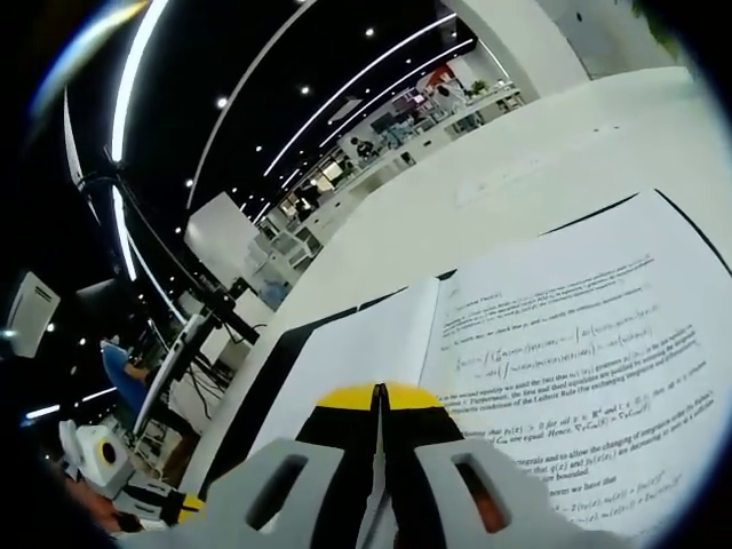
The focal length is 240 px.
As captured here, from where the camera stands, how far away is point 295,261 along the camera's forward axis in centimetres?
313.9

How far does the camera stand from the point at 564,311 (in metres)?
0.091

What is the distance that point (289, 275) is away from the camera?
3321mm

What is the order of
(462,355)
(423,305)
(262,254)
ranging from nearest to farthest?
(462,355) < (423,305) < (262,254)

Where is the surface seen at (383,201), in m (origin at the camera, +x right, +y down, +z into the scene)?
(0.023, -0.215, 0.641)

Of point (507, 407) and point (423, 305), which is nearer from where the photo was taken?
point (507, 407)

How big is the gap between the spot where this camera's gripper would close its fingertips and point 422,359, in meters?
0.031

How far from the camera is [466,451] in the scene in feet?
0.179

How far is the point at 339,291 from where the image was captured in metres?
0.350

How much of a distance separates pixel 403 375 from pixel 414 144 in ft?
7.232

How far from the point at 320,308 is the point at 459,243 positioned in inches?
8.64

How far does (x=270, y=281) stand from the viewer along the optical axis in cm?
385.4

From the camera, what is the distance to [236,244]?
3.833m

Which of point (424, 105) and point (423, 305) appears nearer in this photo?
point (423, 305)

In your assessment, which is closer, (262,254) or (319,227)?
(319,227)

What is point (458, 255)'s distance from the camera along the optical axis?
0.691 feet

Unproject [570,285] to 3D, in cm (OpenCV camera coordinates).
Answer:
(10.3, 0.3, 9.7)

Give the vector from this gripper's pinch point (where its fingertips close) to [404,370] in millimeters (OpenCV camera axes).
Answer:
(14, -6, 17)

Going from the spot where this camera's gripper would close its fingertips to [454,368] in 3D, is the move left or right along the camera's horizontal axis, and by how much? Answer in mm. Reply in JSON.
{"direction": "right", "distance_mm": 38}

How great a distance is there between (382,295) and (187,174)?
4.183m

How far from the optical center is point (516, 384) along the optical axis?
86 mm

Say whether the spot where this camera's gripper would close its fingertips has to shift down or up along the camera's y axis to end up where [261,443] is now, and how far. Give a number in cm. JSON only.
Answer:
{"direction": "down", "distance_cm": 10.0}

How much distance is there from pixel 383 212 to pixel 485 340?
18.41 inches

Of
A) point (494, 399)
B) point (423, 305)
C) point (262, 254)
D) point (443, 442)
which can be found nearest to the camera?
point (443, 442)

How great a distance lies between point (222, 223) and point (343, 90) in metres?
3.618

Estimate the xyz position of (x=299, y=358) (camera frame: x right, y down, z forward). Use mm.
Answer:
(-91, 93, 268)

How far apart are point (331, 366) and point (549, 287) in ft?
0.605
